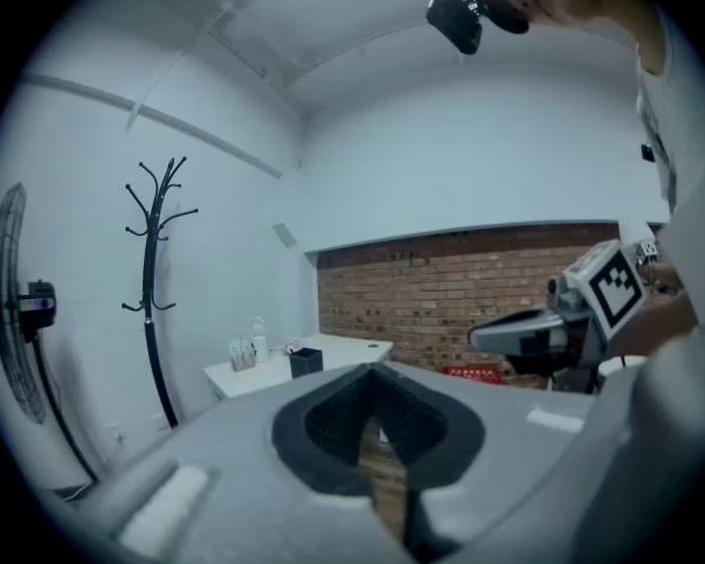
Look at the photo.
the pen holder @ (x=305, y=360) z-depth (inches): 21.7
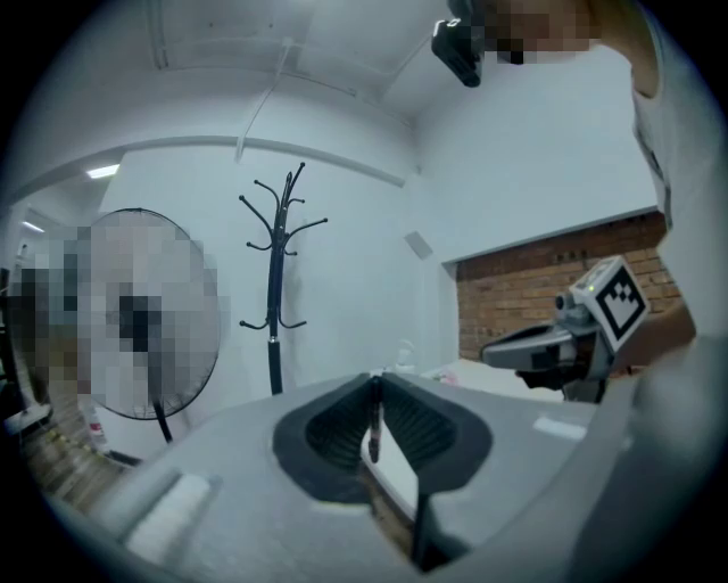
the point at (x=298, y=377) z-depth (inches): 31.8
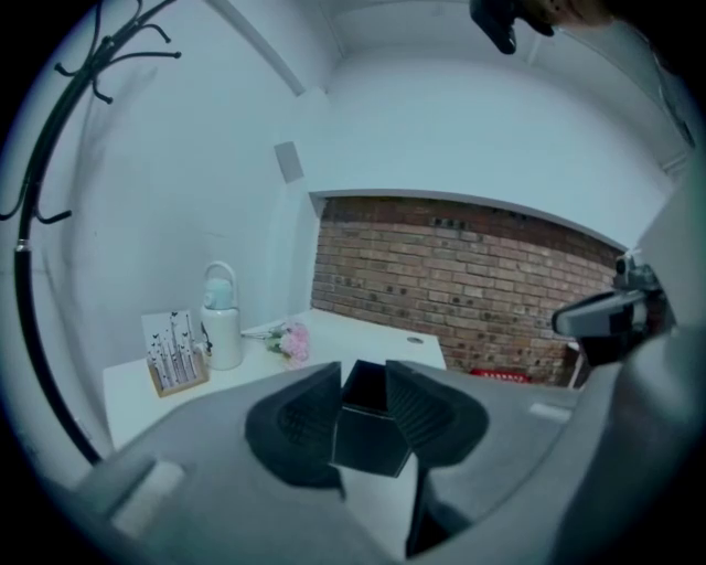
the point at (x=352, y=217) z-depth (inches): 37.4
